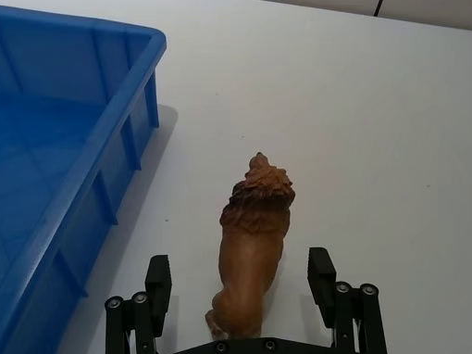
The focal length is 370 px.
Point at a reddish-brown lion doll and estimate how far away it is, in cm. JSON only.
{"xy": [254, 226], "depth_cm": 16.7}
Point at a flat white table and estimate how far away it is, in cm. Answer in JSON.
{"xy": [416, 114], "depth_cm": 32.1}
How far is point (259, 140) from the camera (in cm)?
28.6
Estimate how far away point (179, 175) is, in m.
0.26
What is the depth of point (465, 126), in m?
0.31
